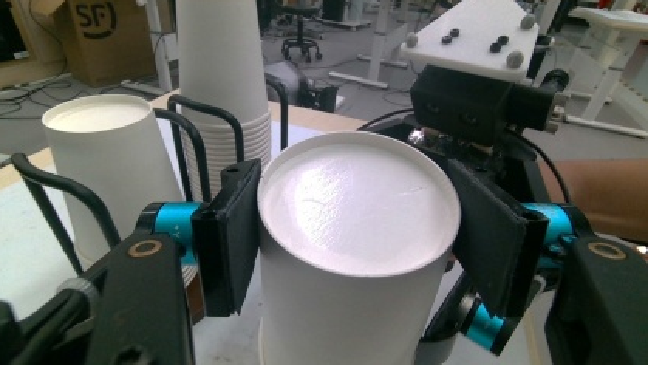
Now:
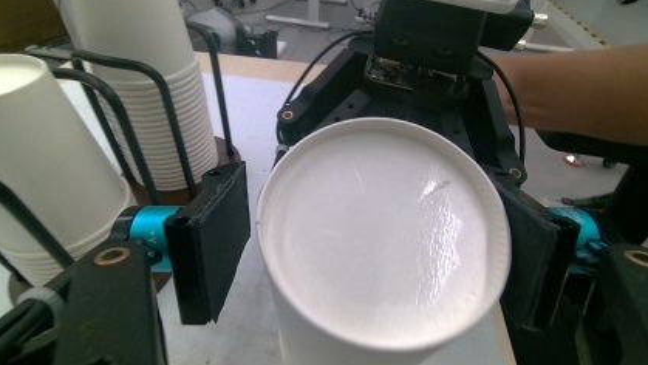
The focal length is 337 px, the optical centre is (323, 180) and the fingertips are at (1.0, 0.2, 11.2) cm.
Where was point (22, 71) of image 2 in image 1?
[133, 110]
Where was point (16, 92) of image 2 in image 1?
[125, 127]
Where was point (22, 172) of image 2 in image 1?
[113, 191]
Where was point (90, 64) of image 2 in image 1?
[182, 107]
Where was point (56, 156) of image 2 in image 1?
[142, 182]
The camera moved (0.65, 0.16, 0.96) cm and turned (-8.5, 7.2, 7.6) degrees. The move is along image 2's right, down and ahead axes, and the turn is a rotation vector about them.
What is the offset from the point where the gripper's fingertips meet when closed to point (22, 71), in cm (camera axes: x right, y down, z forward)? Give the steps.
Same point in image 1: (133, 110)
Lens distortion: small
With the camera's turn undone = (133, 110) rotated by (8.5, -7.2, -7.6) degrees = (51, 80)
Shift in x = 51 − 22 = 29 px
Pixels from centre = 51 − 323 = -272 px
Depth = (focal length × move right − pixels from centre × move ahead) ÷ shift = (337 × 0.65 − (-272) × 0.96) ÷ 29 = (219.05 − (-261.12)) ÷ 29 = 480.17 ÷ 29 = 16.6 cm
Right of the camera ≈ -15.0 cm
Down from the camera ≈ -5.4 cm
Offset = (right, down, depth) − fingertips = (-15.0, -5.4, 16.6) − (1.0, 0.2, 11.2) = (-16.0, -5.6, 5.4) cm
Between the fingers? no
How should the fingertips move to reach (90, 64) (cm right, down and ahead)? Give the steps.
Same point in image 1: (182, 107)
Lens distortion: small, but there's too little parallax to triangulate reliably
Estimated depth ≈ 22.3 cm
Right of the camera ≈ -15.6 cm
Down from the camera ≈ -7.8 cm
Offset = (right, down, depth) − fingertips = (-15.6, -7.8, 22.3) − (1.0, 0.2, 11.2) = (-16.6, -8.0, 11.1) cm
Between the fingers? no
